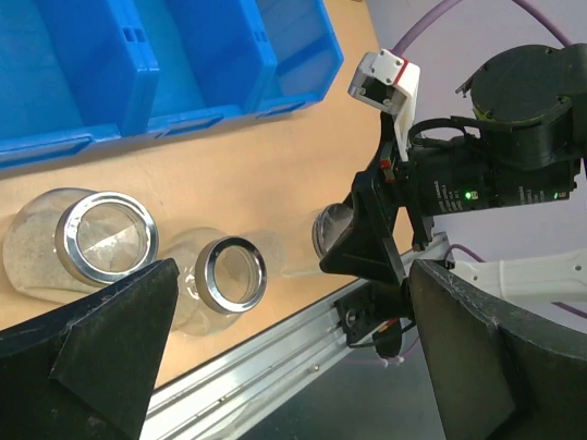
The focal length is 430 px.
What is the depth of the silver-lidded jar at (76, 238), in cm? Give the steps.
Actual size ≈ 10.8 cm
Edge pixels: (6, 272), (143, 207)
Apparent size = √((143 − 6)² + (272 − 207)²) = 152 px
Depth = focal length × actual size / apparent size = 430 × 10.8 / 152 = 30.6 cm
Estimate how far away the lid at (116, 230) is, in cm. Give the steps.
Actual size ≈ 6.8 cm
Edge pixels: (59, 259), (149, 214)
Apparent size = √((149 − 59)² + (259 − 214)²) = 101 px
Depth = focal length × actual size / apparent size = 430 × 6.8 / 101 = 29.0 cm
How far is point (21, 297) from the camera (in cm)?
34.1
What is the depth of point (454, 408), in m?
0.107
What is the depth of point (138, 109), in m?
0.361
